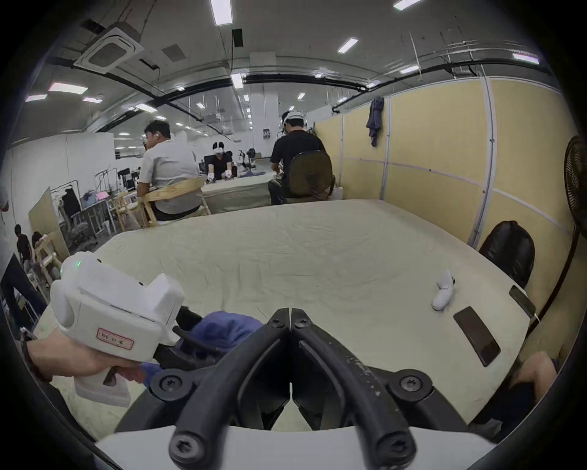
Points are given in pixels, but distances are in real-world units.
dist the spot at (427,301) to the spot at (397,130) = 147 cm.
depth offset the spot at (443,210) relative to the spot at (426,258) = 41 cm.
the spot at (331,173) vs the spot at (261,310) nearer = The spot at (261,310).
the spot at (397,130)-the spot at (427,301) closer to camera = The spot at (427,301).
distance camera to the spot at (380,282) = 40 cm.
